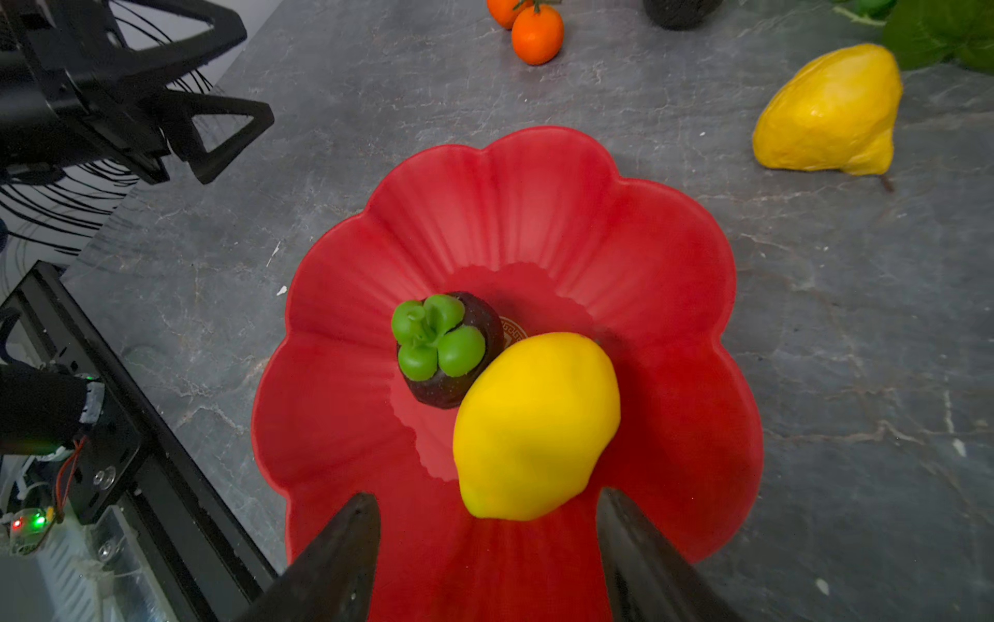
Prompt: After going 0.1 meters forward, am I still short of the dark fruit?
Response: no

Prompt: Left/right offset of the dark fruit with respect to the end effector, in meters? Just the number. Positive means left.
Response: 0.016

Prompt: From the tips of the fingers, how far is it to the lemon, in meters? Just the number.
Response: 0.049

